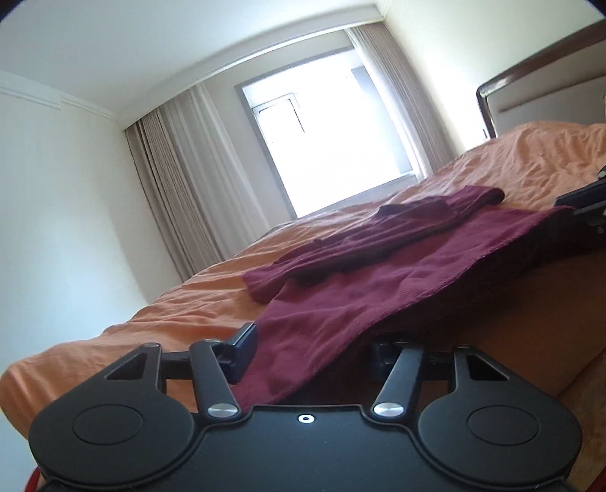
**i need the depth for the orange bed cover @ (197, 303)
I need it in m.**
0.50 m.

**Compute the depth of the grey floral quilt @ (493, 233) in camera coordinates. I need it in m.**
There isn't a grey floral quilt in this view.

